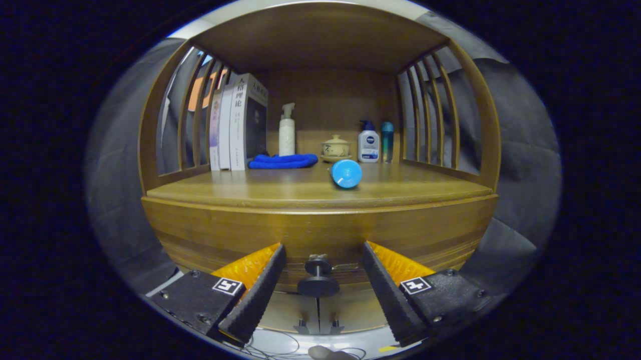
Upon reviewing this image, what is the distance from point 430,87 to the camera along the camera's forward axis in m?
0.253

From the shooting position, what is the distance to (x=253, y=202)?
0.132m

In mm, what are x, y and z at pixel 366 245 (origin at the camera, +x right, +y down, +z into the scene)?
(37, 65, 131)

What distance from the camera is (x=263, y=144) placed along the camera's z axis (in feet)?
1.395

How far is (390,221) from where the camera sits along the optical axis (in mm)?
134

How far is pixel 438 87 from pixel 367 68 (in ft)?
0.847

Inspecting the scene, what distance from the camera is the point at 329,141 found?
0.405 meters

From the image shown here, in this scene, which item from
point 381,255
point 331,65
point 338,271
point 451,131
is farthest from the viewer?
point 331,65

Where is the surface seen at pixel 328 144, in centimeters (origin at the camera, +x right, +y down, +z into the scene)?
(0.9, -11.0, 39.3)

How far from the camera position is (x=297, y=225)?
13.0 cm

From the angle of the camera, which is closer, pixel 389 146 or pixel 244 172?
pixel 244 172

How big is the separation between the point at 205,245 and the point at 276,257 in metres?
0.105

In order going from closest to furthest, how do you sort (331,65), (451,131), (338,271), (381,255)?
(381,255) → (338,271) → (451,131) → (331,65)

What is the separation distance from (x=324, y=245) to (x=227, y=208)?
0.099 meters

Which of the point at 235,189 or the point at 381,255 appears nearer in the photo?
the point at 381,255

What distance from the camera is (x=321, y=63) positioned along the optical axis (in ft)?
1.180

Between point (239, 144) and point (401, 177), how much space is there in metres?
0.323

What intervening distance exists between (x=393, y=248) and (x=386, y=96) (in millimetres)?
508

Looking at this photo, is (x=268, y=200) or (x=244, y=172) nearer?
(x=268, y=200)

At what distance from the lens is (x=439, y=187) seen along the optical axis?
0.550 feet

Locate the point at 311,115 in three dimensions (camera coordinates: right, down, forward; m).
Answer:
(-0.041, -0.227, 0.439)

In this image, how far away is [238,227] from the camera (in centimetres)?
12.9

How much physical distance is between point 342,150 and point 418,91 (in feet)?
1.003
